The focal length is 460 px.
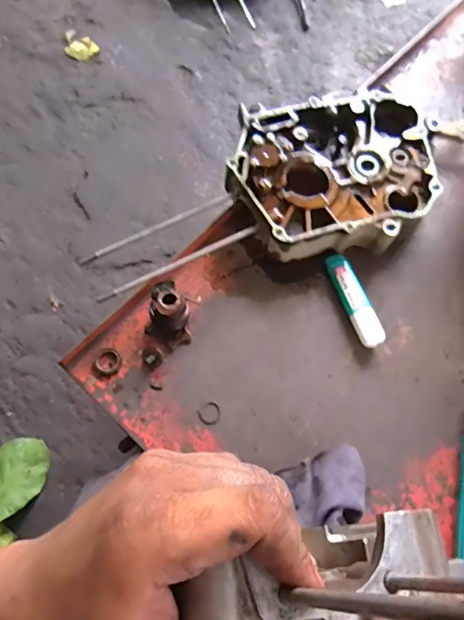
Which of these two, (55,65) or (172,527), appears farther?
(55,65)

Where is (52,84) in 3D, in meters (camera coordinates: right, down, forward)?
(-0.329, -0.412, 0.837)

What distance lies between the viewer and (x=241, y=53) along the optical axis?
0.889 meters

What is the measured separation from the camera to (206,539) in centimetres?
15.0

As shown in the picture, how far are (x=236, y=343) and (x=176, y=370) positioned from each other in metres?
0.066

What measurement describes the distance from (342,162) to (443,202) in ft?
0.454

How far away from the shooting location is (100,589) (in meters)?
0.149

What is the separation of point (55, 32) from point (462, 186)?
815mm

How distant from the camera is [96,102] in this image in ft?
2.724

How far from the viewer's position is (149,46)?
0.884 meters

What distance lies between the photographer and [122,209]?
0.727 m

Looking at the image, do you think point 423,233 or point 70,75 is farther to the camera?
point 70,75

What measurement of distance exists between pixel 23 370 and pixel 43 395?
0.049m

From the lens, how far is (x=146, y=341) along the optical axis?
18.34 inches

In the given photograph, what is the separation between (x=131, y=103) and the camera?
32.83 inches

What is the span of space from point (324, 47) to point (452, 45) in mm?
311

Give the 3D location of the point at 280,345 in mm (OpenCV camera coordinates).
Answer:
(49, 36, 465)

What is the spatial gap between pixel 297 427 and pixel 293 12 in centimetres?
87.0

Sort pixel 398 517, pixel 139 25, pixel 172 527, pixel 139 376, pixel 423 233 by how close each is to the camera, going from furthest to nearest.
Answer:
pixel 139 25 > pixel 423 233 > pixel 139 376 > pixel 398 517 > pixel 172 527

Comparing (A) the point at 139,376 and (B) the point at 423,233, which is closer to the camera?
(A) the point at 139,376

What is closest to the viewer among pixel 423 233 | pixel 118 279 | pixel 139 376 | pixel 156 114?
pixel 139 376

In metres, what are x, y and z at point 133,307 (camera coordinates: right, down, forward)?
(-0.103, -0.003, 0.476)

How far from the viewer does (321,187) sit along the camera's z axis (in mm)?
495
